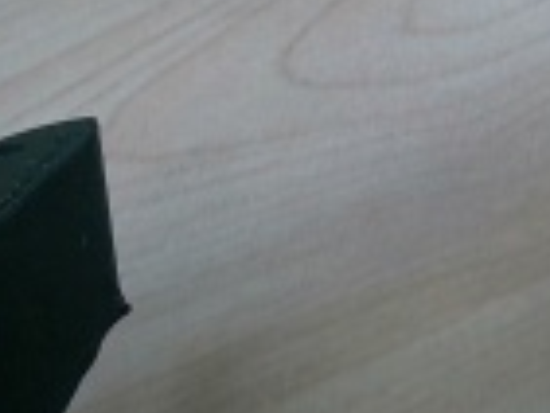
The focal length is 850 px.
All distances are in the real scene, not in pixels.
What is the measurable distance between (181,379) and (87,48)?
0.181 ft

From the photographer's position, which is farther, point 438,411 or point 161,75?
point 161,75

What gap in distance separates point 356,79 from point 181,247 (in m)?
0.037

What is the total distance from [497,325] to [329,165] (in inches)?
1.33

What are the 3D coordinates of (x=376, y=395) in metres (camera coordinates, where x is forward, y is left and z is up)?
(0.112, -0.014, -0.025)

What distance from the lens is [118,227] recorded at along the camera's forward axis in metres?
0.124

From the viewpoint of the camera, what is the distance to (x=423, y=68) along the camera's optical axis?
5.16 inches

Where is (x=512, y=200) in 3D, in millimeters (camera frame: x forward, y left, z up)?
(121, -35, 1)

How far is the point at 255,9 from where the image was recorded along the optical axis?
13.8cm

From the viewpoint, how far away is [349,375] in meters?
0.113

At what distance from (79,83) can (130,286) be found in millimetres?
34

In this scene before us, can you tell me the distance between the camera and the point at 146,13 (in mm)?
139

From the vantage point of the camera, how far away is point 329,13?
0.448ft

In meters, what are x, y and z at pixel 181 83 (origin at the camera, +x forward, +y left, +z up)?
(0.133, 0.014, 0.019)

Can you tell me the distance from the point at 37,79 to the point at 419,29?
0.196 ft

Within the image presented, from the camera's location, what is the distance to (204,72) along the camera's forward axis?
13.4 cm

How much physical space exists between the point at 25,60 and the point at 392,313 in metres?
0.069

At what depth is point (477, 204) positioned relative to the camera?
12.1cm

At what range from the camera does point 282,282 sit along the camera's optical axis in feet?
0.391

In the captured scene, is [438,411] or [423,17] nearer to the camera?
[438,411]
